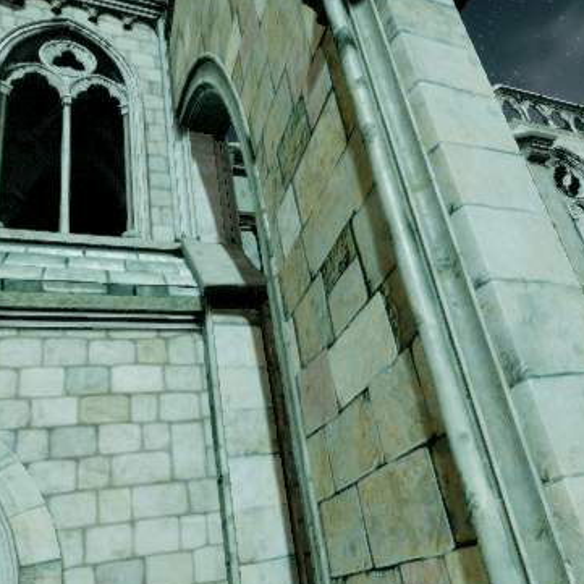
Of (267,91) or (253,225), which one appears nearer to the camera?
(267,91)

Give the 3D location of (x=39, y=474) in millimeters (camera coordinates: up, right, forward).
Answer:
(-1735, -2366, 4855)

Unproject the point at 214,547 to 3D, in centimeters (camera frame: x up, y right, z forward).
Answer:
(-255, -77, 496)

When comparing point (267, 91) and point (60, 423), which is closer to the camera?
point (267, 91)

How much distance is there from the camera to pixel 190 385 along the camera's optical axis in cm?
580

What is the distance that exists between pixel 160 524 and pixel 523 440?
425 cm

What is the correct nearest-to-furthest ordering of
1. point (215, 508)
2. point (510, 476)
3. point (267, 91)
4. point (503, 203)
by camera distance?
point (510, 476)
point (503, 203)
point (267, 91)
point (215, 508)

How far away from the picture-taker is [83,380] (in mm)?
5459

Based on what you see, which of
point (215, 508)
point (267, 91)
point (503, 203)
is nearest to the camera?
point (503, 203)

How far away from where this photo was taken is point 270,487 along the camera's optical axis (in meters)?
5.12

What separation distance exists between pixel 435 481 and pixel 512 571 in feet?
1.60

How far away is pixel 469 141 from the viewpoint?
2.35 meters

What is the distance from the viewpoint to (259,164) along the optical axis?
172 inches

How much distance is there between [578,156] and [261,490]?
13.2m

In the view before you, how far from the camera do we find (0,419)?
16.5ft

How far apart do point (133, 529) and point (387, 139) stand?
4273 millimetres

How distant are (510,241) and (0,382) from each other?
5.00 m

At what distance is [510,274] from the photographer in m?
1.97

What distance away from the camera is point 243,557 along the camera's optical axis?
4.68 metres

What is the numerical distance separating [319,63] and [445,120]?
1187 millimetres

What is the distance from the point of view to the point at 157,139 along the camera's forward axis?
8625 mm

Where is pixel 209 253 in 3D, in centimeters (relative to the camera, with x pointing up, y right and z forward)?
(48, -105, 691)

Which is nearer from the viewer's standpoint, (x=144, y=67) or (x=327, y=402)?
(x=327, y=402)
